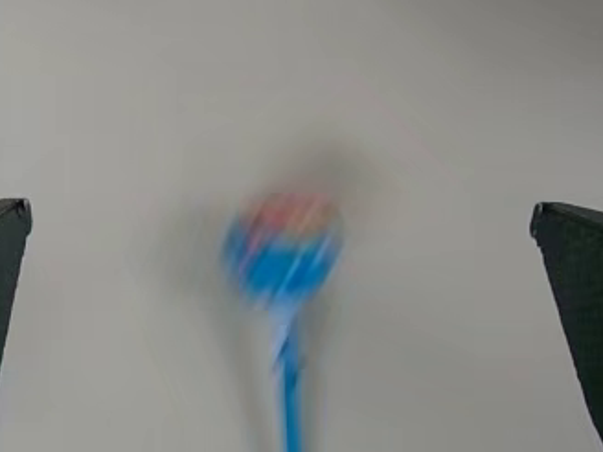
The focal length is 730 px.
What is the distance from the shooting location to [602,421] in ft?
0.296

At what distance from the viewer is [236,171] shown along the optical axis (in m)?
0.204

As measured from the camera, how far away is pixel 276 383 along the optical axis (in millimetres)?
198

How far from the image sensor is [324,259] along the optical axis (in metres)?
0.184

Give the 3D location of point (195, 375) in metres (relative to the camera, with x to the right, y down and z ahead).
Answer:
(-0.029, 0.040, 0.197)

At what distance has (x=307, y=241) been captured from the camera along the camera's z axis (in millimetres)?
186

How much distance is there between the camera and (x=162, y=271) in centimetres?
19.9

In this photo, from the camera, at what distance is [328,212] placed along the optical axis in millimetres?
202

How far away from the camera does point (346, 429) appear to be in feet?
0.640

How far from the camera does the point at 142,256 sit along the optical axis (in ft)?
0.651

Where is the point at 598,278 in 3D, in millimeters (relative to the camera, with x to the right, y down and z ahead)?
(35, 6, 90)

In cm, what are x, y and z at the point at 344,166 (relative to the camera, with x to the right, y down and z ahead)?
(1.2, -1.7, 20.3)
